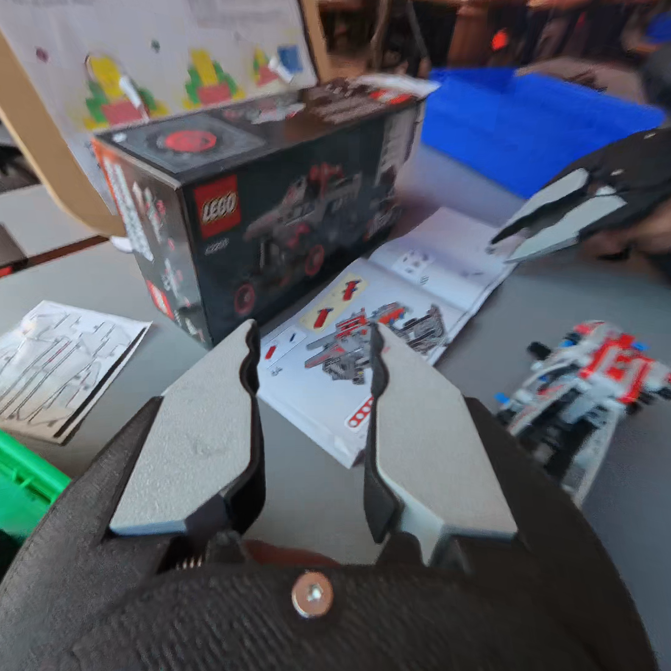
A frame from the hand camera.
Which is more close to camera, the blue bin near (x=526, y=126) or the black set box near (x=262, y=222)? the black set box
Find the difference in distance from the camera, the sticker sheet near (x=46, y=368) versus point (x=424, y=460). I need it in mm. 178 millimeters
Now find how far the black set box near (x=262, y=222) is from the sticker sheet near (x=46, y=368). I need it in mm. 203 millimeters
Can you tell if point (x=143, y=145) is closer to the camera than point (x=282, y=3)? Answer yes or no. yes
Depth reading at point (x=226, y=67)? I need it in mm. 330 millimeters
